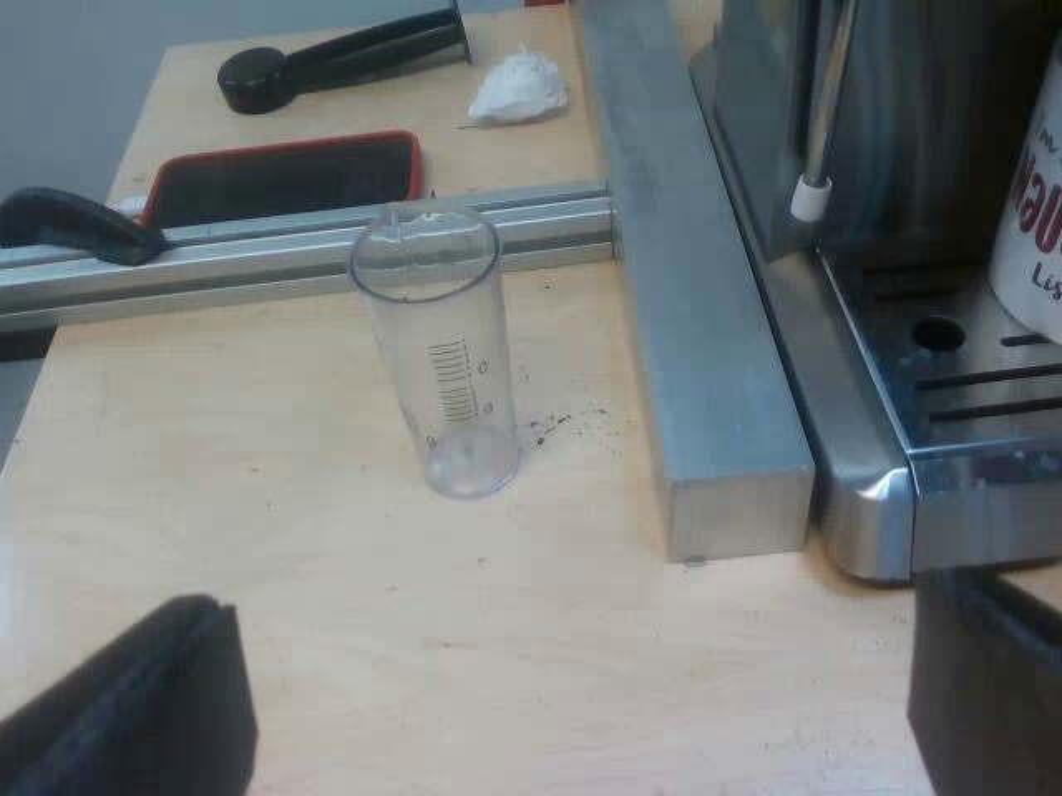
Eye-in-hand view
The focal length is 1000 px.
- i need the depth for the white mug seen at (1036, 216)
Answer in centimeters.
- 34.6 cm
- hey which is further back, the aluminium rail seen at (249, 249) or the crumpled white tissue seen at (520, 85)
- the crumpled white tissue
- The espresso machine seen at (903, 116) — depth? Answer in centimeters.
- 37.1 cm
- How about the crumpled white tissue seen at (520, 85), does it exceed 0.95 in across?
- yes
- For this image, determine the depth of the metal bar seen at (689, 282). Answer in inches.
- 16.2 in
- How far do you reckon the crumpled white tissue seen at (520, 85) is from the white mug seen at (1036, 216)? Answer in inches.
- 12.6 in
